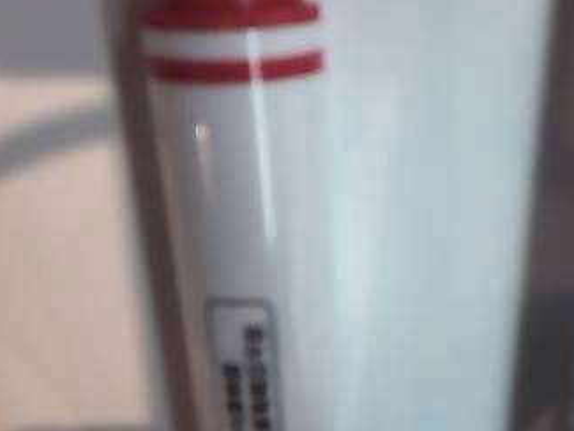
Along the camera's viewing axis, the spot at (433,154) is 8.1 centimeters out.
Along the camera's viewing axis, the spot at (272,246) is 7.2 centimeters out.
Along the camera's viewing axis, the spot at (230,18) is 6.7 centimeters out.
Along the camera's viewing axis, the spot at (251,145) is 6.9 centimeters out.
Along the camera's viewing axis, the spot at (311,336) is 7.6 centimeters out.
